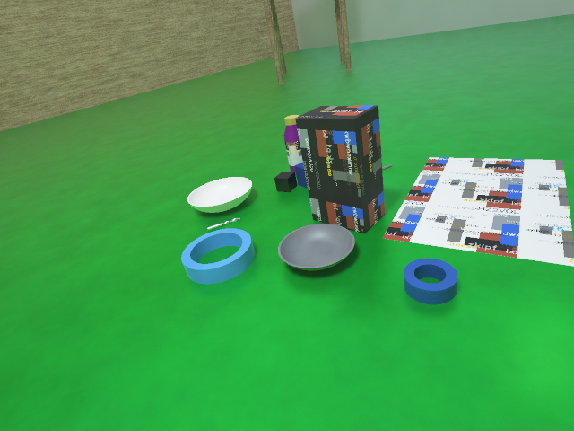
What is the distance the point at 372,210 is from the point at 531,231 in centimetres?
19.6

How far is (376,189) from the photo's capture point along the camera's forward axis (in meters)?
0.495

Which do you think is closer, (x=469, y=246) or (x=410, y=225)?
(x=469, y=246)

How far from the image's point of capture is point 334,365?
0.321 metres

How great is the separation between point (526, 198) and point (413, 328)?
0.303 m

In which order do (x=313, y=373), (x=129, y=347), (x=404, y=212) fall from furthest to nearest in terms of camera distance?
(x=404, y=212)
(x=129, y=347)
(x=313, y=373)

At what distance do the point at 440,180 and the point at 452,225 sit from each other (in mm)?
149

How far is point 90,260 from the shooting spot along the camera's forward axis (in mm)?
581

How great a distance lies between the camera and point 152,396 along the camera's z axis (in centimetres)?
32.8

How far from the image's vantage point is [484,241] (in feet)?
1.421

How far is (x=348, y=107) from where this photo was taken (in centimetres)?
47.6

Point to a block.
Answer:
[285, 181]

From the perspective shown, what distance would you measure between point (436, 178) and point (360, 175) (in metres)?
0.225

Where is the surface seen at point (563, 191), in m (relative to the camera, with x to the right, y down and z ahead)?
(0.396, -0.034, 0.497)

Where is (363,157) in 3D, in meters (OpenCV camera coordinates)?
(0.100, -0.075, 0.453)

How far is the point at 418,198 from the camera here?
556 millimetres

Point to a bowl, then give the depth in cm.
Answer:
(220, 194), 70.8 cm

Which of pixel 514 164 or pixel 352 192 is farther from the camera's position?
pixel 514 164

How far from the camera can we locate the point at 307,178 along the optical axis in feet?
1.713
